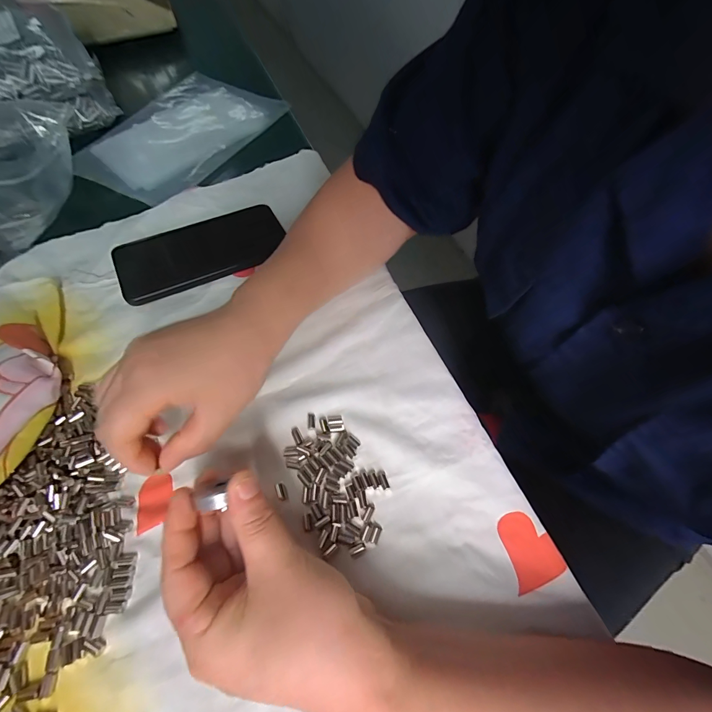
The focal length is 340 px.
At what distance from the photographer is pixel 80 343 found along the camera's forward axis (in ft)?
1.003

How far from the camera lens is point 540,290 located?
22.8 centimetres

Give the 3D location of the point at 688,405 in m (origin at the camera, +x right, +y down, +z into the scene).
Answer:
(0.159, 0.024, 0.165)

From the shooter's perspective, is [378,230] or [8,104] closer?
[378,230]

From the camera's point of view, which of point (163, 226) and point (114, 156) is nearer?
point (163, 226)

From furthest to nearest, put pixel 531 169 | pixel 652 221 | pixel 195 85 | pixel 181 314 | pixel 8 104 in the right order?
pixel 195 85 → pixel 8 104 → pixel 181 314 → pixel 531 169 → pixel 652 221

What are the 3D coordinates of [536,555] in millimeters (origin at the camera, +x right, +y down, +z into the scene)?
(114, 126, 218)

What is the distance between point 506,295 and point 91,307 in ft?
1.218

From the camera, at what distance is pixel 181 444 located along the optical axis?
0.202 m

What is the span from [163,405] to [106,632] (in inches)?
5.58

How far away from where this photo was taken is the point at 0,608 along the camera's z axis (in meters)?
0.207

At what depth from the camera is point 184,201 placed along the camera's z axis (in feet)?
1.316

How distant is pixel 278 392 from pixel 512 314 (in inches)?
7.52

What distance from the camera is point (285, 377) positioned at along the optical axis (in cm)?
28.5

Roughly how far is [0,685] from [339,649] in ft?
0.674

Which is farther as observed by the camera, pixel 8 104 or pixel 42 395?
pixel 8 104

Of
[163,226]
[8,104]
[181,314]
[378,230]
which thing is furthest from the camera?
[8,104]

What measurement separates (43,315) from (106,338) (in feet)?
0.221

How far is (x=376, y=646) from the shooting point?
148 millimetres

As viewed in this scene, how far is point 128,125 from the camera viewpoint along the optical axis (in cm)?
48.1

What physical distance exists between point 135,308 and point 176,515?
0.223m

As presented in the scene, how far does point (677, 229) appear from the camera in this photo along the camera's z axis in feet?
0.515

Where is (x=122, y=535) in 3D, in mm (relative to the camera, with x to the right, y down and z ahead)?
(-155, 119, 227)
